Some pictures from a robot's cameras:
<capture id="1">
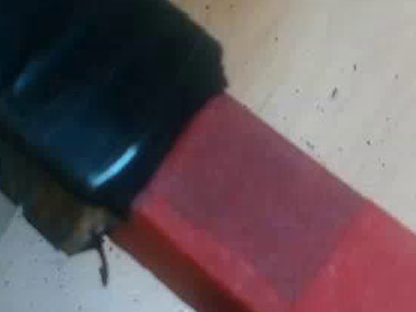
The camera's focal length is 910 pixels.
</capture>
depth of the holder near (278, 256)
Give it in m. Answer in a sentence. Relative to the camera, the holder near (278, 256) sits at a depth of 0.105 metres.
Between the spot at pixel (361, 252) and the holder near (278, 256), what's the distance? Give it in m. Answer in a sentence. Going straight from the spot at pixel (361, 252) to the holder near (278, 256) covers 0.010 metres.
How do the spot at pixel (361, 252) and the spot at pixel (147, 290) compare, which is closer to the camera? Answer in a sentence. Of the two, the spot at pixel (361, 252) and the spot at pixel (147, 290), the one nearest the camera is the spot at pixel (361, 252).
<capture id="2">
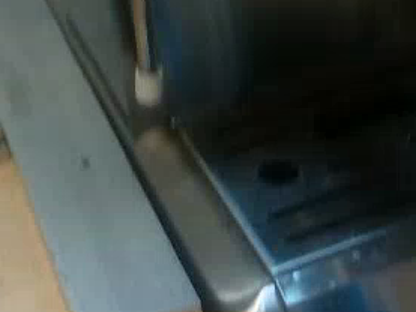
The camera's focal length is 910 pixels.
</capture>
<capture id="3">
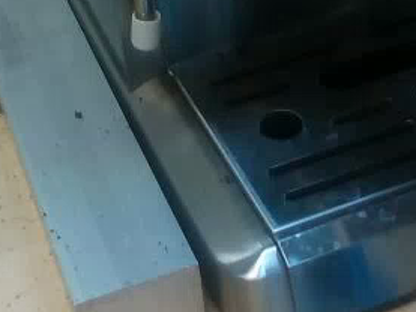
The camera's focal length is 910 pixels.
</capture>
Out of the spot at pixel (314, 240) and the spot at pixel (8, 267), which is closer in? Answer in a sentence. For the spot at pixel (314, 240) versus the spot at pixel (8, 267), closer to the camera is the spot at pixel (314, 240).
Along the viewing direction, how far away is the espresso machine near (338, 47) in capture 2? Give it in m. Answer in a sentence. From the lens, the espresso machine near (338, 47) in capture 2 is about 0.472 metres away.
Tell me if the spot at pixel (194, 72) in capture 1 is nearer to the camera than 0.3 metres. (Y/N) Y
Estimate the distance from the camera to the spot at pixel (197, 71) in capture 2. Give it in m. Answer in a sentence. The spot at pixel (197, 71) in capture 2 is at a depth of 0.444 metres.
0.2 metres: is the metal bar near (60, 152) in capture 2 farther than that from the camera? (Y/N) Y
